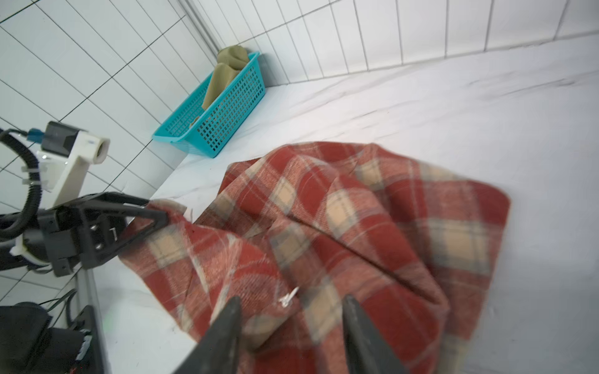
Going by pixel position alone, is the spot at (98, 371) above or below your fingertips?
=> The spot at (98, 371) appears below the fingertips in the image.
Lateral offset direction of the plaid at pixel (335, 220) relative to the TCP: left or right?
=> Right.
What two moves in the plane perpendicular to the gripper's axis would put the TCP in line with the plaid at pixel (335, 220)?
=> It's 44 millimeters to the right and 40 millimeters down.
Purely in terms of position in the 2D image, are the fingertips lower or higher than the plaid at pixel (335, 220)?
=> The fingertips are lower in the 2D image.
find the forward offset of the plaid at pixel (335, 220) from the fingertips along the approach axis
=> 120 millimeters more.
